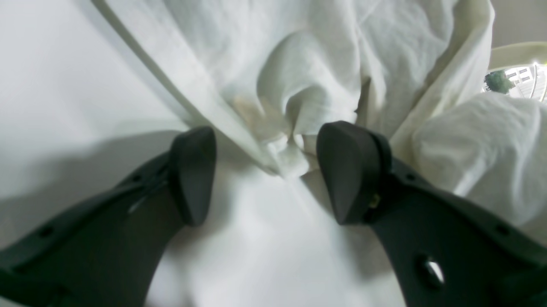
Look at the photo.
From the viewpoint of this photo, the surface at (x=74, y=25) is 0.086 meters away.
Between the surface at (x=74, y=25) and the surface at (x=29, y=23), the distance is 0.013 meters.
The surface at (x=24, y=16) has a depth from the camera of 0.078 meters.
From the lens, the surface at (x=29, y=23) is about 0.078 meters away.
